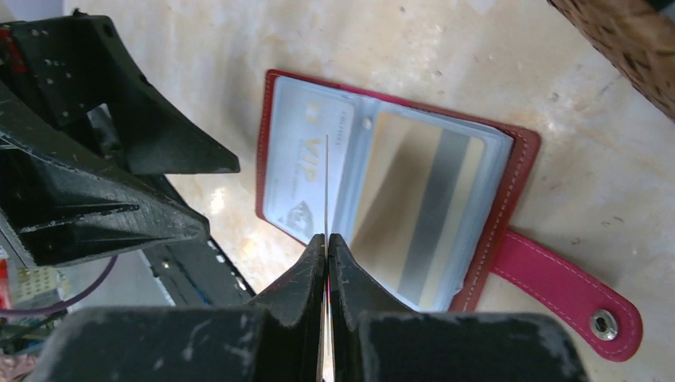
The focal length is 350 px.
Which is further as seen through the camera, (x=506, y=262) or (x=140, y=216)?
(x=140, y=216)

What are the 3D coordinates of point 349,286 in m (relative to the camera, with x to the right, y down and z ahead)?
(0.003, 0.024, 0.089)

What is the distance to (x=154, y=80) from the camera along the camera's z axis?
331mm

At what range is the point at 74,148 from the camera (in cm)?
15.2

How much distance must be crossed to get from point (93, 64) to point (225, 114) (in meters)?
0.088

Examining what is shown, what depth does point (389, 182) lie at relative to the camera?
0.171 meters

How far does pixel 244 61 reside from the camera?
24.0 centimetres

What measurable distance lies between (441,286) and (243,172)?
0.555ft

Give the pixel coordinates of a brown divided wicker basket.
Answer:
(629, 40)

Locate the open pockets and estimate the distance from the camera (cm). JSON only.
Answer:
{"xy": [309, 179], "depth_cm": 20.4}

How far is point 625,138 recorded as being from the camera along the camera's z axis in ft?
0.383

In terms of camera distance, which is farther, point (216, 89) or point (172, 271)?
point (172, 271)

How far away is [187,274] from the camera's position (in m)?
0.345

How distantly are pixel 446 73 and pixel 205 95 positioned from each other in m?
0.202

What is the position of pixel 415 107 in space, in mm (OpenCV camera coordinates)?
(37, -41, 163)

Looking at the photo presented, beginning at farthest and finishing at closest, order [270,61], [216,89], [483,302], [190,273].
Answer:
1. [190,273]
2. [216,89]
3. [270,61]
4. [483,302]

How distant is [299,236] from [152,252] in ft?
0.828

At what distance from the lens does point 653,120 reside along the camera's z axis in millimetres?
112

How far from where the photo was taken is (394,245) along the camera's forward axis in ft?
0.572
